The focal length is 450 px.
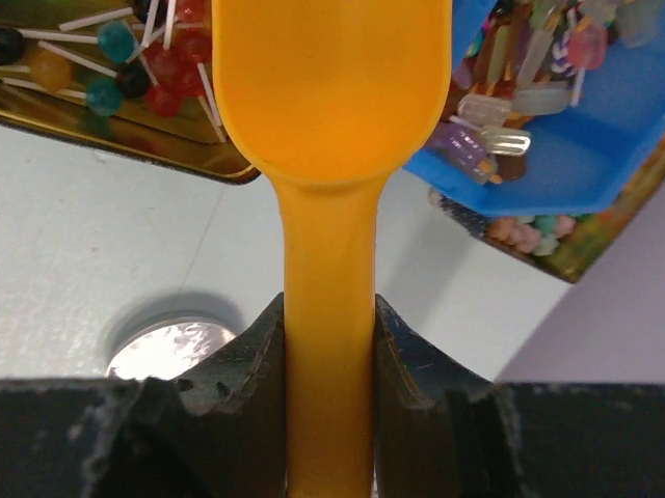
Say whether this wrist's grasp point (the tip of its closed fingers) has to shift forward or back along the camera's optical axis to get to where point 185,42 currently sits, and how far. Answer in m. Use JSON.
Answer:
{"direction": "forward", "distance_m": 0.041}

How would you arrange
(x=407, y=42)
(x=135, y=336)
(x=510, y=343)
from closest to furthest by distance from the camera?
(x=407, y=42), (x=135, y=336), (x=510, y=343)

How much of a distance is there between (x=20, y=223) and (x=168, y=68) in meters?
0.105

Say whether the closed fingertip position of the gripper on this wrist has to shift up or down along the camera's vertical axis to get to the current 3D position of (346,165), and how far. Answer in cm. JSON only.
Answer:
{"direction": "up", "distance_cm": 3.6}

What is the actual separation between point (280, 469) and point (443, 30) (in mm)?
106

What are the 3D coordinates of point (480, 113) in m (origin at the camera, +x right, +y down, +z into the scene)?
(0.081, -0.074, 0.245)

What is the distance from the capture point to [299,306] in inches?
4.13

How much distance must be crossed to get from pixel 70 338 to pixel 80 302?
27 millimetres

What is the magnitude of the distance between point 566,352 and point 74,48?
0.606 metres

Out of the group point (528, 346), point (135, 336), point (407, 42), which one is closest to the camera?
point (407, 42)

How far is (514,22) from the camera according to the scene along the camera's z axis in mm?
226

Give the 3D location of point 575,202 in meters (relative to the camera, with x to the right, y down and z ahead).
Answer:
(0.127, -0.024, 0.233)

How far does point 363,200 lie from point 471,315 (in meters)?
0.378

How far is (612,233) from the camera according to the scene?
381 mm

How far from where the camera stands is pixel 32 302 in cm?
23.6

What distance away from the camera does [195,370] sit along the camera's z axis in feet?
0.287

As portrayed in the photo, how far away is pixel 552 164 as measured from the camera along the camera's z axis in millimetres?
246

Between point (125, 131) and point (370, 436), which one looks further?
point (125, 131)

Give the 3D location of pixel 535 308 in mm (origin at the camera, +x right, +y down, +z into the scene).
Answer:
(229, 67, 504)

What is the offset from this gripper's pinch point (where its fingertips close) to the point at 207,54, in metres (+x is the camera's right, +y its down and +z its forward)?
(-0.054, -0.104, 0.047)

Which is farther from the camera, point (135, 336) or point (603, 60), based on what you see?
point (135, 336)

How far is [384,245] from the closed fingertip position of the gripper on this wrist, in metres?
0.192

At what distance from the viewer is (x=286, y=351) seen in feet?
0.351

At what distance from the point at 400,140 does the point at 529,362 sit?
597 mm

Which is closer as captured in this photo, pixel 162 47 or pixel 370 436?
pixel 370 436

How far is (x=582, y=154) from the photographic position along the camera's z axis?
0.235 meters

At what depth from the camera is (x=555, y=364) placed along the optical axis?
0.583 metres
